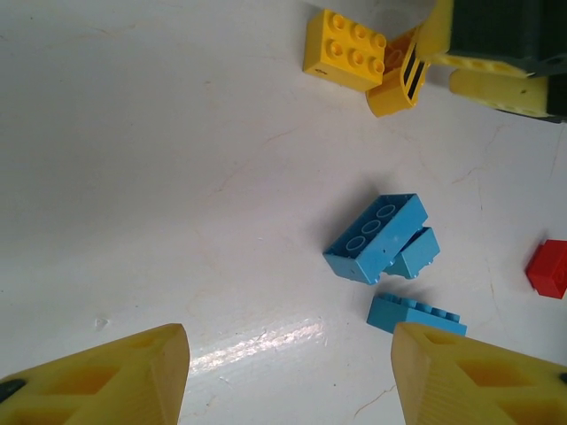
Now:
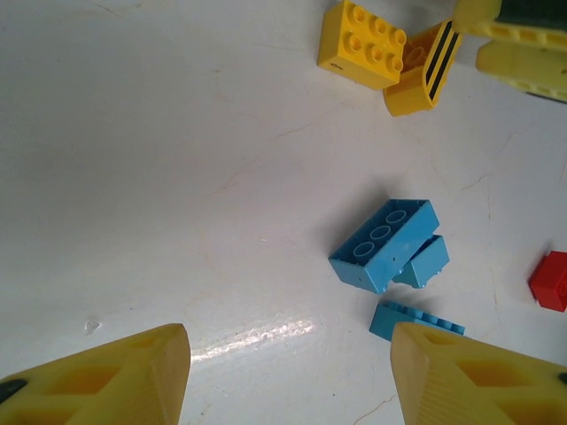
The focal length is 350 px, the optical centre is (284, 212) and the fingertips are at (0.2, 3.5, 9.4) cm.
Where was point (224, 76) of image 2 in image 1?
[214, 87]
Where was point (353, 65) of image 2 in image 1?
[337, 70]
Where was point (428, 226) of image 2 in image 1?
[416, 218]
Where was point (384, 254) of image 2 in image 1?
[375, 246]
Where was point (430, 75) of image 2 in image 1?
[407, 76]
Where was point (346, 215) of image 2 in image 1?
[338, 212]
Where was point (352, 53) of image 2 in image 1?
[334, 59]
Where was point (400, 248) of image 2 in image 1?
[390, 240]
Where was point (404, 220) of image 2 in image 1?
[393, 214]
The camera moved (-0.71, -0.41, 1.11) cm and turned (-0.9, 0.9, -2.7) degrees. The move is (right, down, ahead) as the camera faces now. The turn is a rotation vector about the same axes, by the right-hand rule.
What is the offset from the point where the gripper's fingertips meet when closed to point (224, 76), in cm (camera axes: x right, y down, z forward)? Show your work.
In image 1: (214, 87)
Lens distortion: small
Corrected for the turn = (214, 87) rotated by (0.9, -0.9, 2.7) degrees = (214, 77)
Parallax in x = 214 - 224 = -10 px
Pixels from centre = 214 - 284 = -70 px
Depth = (focal length * move right - pixels from centre * move ahead) / parallax = (350 * (-0.71) - (-70) * 1.11) / (-10) = (-248.5 - (-77.7)) / (-10) = -170.8 / (-10) = 17.1 cm
Right of the camera = (x - centre x) * depth / focal length = (224 - 284) * 17.1 / 350 = -2.9 cm
Down from the camera = (y - centre y) * depth / focal length = (76 - 212) * 17.1 / 350 = -6.6 cm
From the fingertips = (right, down, depth) - fingertips = (-2.9, -6.6, 17.1) - (0.2, 3.5, 9.4) = (-3.1, -10.1, 7.7) cm
If I closed now, would that point be between the fingertips? no
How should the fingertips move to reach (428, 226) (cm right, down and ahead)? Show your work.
In image 1: (416, 218)
Lens distortion: small
Corrected for the turn = (416, 218) rotated by (0.9, -0.9, 2.7) degrees = (409, 219)
Parallax in x = 409 - 428 = -19 px
Pixels from centre = 409 - 284 = 125 px
Depth = (focal length * move right - pixels from centre * move ahead) / parallax = (350 * (-0.71) - 125 * 1.11) / (-19) = (-248.5 - 138.75) / (-19) = -387.25 / (-19) = 20.4 cm
Right of the camera = (x - centre x) * depth / focal length = (428 - 284) * 20.4 / 350 = 8.4 cm
Down from the camera = (y - centre y) * depth / focal length = (226 - 212) * 20.4 / 350 = 0.8 cm
From the fingertips = (right, down, depth) - fingertips = (8.4, 0.8, 20.4) - (0.2, 3.5, 9.4) = (8.2, -2.7, 11.0) cm
If I closed now, would that point be between the fingertips? no
